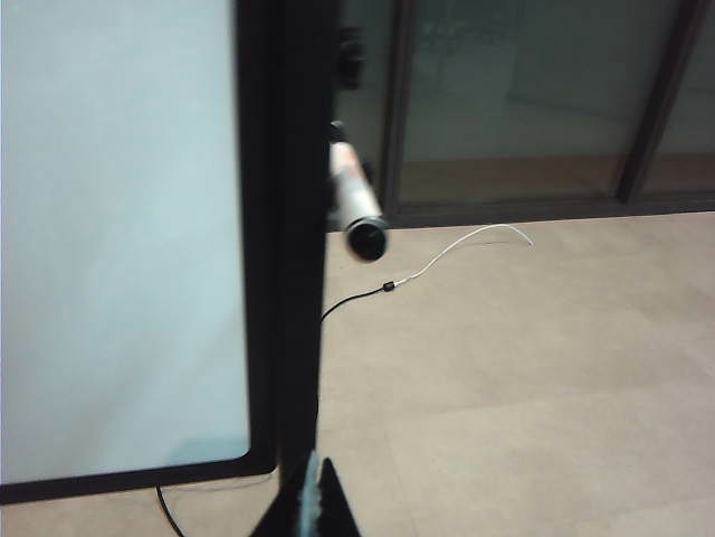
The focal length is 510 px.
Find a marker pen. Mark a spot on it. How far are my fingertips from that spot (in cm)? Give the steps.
Where the fingertips would meet: pixel (316, 464), depth ~ 9.6 cm
Marker pen: pixel (354, 206), depth ~ 18.9 cm
Ahead = object depth - fingertip depth = 18.9 - 9.6 = 9.3 cm
Right of the fingertips ~ 0.5 cm
Down from the fingertips ~ -6.0 cm
Straight-line distance = sqrt(ahead**2 + right**2 + down**2) = sqrt(9.3**2 + 0.5**2 + (-6.0)**2) = 11.1 cm
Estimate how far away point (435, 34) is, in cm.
167.8
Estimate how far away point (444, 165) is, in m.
1.962
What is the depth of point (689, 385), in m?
1.431
